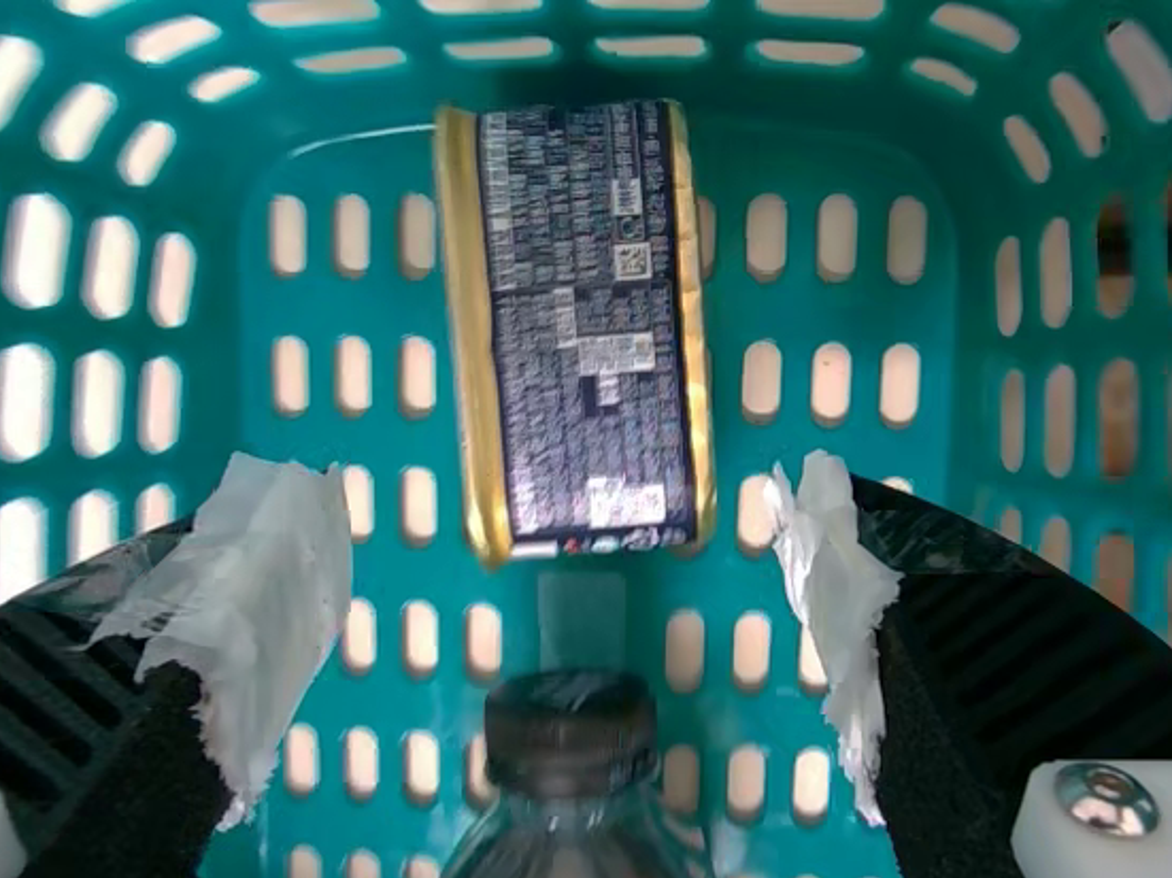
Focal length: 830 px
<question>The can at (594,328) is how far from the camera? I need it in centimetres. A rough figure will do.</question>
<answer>17 cm.</answer>
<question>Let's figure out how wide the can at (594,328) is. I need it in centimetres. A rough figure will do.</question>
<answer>5 cm.</answer>
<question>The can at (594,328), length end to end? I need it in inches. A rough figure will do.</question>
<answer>4 in.</answer>
